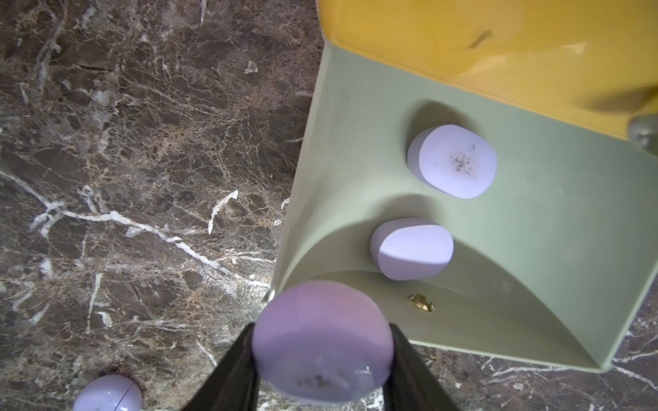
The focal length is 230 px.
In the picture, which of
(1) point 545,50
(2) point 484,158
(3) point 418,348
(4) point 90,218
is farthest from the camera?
(3) point 418,348

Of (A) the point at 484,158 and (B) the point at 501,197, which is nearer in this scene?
(A) the point at 484,158

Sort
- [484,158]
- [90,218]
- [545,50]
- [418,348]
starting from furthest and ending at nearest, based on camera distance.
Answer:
1. [418,348]
2. [90,218]
3. [484,158]
4. [545,50]

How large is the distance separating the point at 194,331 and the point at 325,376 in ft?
0.61

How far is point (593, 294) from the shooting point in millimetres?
155

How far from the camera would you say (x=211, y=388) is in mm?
62

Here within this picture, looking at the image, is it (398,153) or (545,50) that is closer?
(545,50)

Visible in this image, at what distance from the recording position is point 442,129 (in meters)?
0.16

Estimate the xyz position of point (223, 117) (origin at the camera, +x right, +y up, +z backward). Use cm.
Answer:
(-7.7, 6.4, -18.1)

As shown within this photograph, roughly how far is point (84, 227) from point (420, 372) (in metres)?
0.25

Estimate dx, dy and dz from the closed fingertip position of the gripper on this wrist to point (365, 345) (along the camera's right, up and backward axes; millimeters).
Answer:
(14, 9, 23)

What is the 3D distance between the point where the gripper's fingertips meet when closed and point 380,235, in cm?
9.4

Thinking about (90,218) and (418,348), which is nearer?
(90,218)

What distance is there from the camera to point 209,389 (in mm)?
62

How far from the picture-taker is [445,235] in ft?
0.55

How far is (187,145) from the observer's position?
7.18 inches

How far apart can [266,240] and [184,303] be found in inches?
3.52

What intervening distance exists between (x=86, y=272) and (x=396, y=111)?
280 millimetres

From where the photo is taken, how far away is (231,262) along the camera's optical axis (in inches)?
7.91

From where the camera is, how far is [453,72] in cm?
8.5

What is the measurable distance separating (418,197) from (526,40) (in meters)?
0.13

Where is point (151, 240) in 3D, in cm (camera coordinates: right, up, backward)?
(-14.1, -2.8, -19.2)

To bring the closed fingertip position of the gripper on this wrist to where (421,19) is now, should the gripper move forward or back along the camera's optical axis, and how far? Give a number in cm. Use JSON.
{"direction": "back", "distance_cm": 3.0}

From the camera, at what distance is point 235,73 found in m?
0.18

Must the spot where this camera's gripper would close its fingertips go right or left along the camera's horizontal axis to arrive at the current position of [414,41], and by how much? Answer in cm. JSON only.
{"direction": "right", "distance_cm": 3.0}

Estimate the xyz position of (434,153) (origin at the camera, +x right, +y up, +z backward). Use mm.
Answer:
(77, 33, -157)

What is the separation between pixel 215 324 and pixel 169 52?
0.21 m
